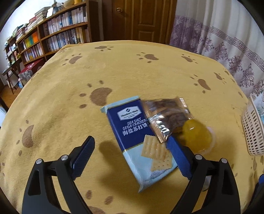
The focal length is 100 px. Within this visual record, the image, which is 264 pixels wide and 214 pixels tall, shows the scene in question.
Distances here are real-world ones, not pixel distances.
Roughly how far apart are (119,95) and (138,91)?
0.03 meters

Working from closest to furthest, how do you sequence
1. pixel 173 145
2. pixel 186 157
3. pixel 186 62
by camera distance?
pixel 186 157 → pixel 173 145 → pixel 186 62

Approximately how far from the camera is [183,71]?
23.5 cm

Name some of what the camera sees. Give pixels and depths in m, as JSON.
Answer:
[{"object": "cracker pack", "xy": [140, 139], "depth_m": 0.116}, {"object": "jelly cup", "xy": [196, 136], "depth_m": 0.102}, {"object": "brown packet", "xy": [166, 116], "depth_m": 0.131}]

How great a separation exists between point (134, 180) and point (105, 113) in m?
0.10

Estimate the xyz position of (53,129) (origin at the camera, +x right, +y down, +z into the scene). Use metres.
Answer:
(-0.124, 0.034, 0.125)

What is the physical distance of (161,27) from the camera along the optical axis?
84.6 cm

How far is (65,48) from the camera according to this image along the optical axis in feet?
1.00

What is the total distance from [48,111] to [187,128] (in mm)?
225

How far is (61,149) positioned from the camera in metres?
0.11

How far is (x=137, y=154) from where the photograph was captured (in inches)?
4.17

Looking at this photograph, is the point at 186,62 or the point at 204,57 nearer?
the point at 186,62

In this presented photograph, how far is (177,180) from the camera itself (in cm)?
9.6

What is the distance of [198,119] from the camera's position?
5.88 inches

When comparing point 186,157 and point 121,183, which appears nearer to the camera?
point 186,157

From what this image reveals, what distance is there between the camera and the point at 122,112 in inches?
5.43

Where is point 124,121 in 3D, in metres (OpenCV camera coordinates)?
(-0.008, 0.016, 0.131)

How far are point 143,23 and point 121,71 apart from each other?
109.9cm
